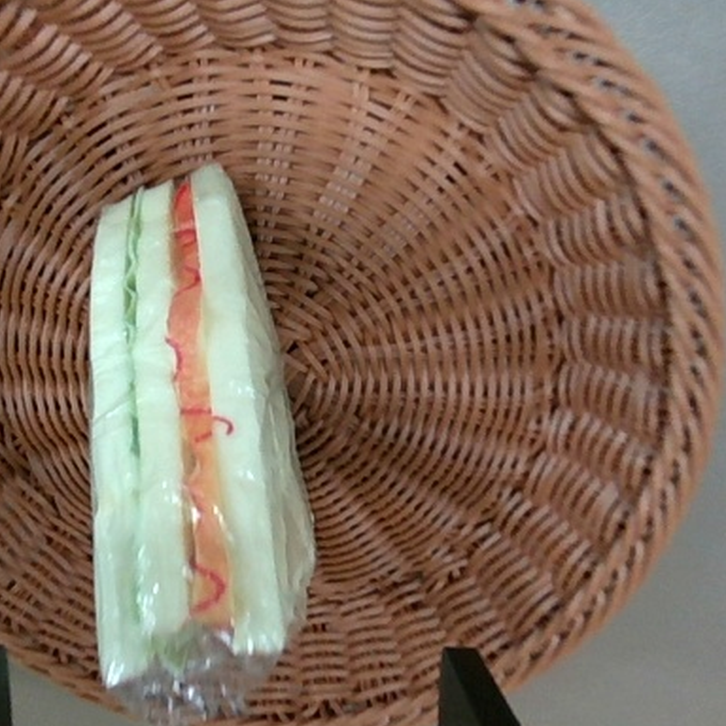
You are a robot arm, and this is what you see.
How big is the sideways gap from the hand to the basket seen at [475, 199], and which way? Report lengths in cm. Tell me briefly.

For the basket: 7.6 cm to the right.

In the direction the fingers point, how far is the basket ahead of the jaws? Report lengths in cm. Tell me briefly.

Around 10.0 cm to go.

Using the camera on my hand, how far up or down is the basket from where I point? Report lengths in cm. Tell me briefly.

11.2 cm up in the tool frame.

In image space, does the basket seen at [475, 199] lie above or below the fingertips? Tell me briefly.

In the image, the basket seen at [475, 199] is above the fingertips.

